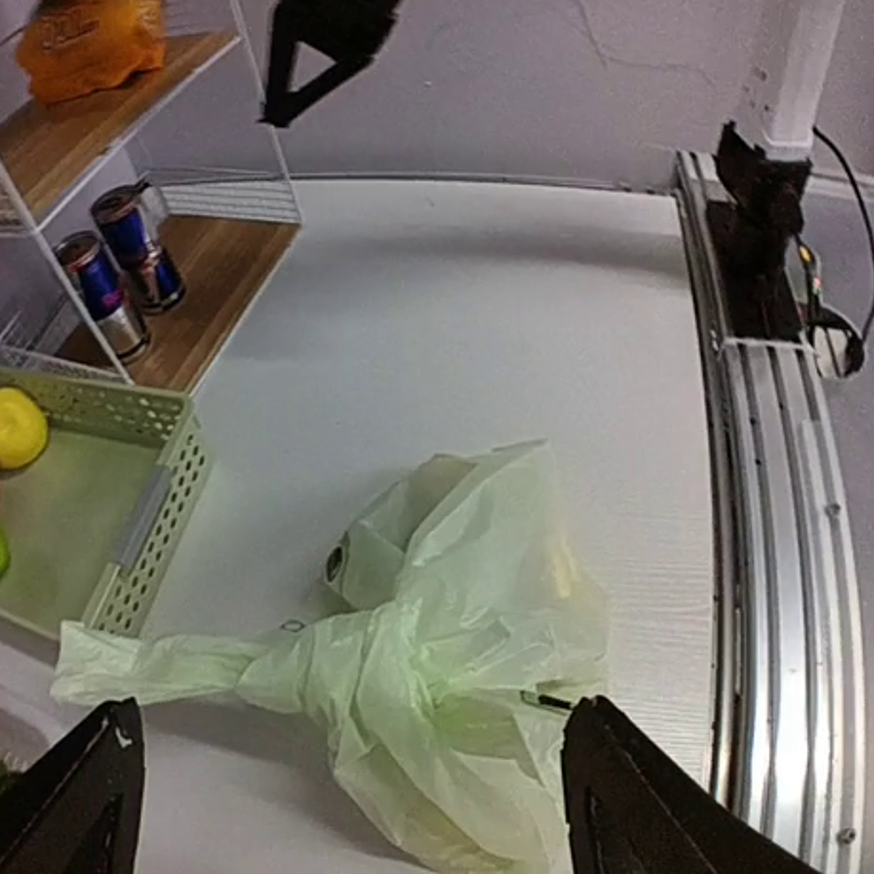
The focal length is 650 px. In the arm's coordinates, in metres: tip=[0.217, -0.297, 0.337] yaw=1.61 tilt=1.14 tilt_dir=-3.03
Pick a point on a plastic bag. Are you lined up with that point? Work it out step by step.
Plastic bag: at (476, 615)
Going straight down, the gripper lands at: (434, 817)
Gap right in the image ≈ 0.025 m
Gap up in the image ≈ 0.084 m
Image right, in the arm's axes = (cos(yaw), sin(yaw)) = (cos(1.61), sin(1.61)) = (-0.039, 0.999)
Image up, in the arm's axes = (-sin(yaw), cos(yaw)) = (-0.999, -0.039)
Move = gap right × image right + gap up × image up = 0.025 × (-0.039, 0.999) + 0.084 × (-0.999, -0.039) = (-0.085, 0.022) m
Target = tip + move = (0.217, -0.297) + (-0.085, 0.022) = (0.132, -0.275) m
Distance to move = √((-0.085)² + 0.022²) = 0.088 m
Lined up (within 0.02 m)? 0.088 ≥ 0.02, so no
